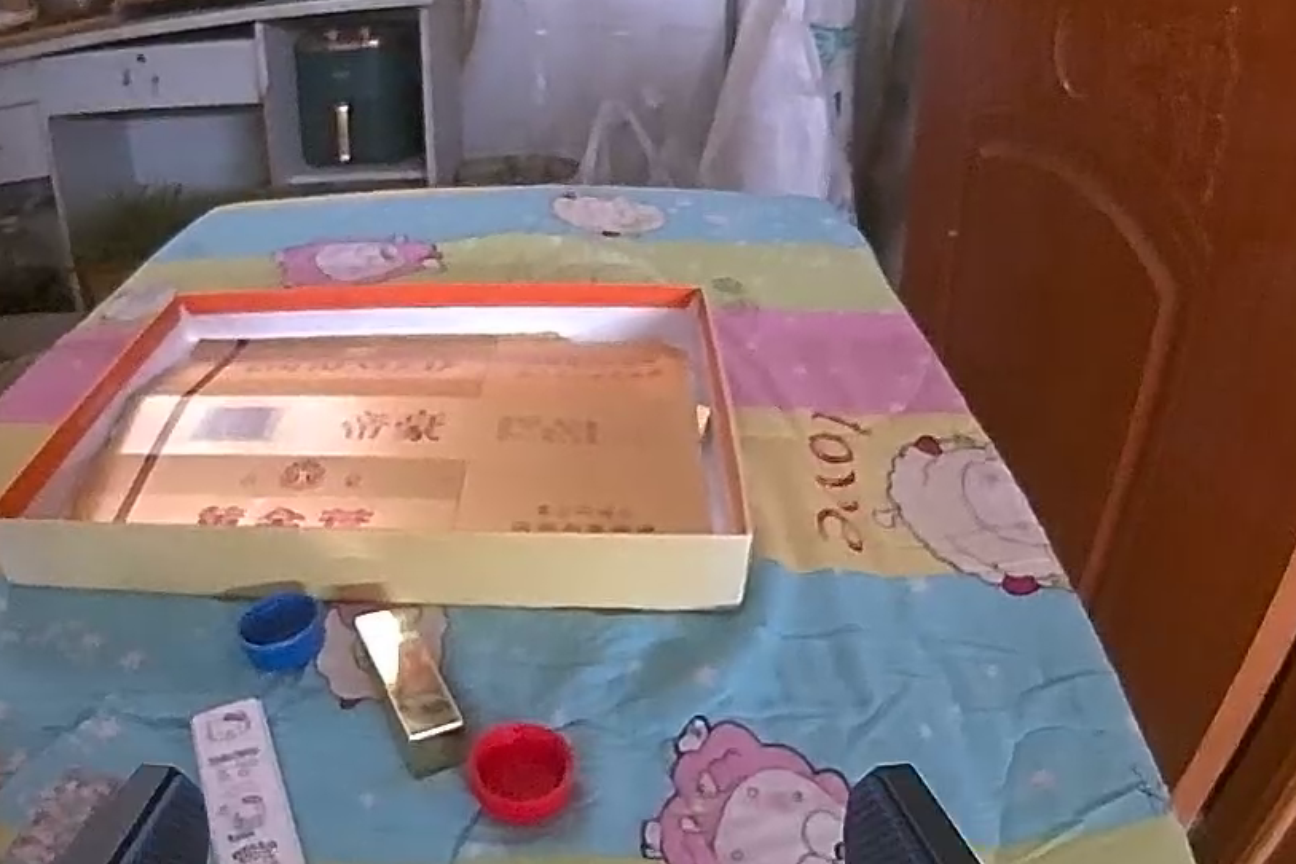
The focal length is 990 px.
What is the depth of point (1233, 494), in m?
0.56
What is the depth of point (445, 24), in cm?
177.6
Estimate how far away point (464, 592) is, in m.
0.35
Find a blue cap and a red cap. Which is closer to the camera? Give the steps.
Blue cap: at (281, 628), depth ≈ 34.5 cm
Red cap: at (520, 772), depth ≈ 28.9 cm
Depths: 28.9 < 34.5
Closer to the camera: red cap
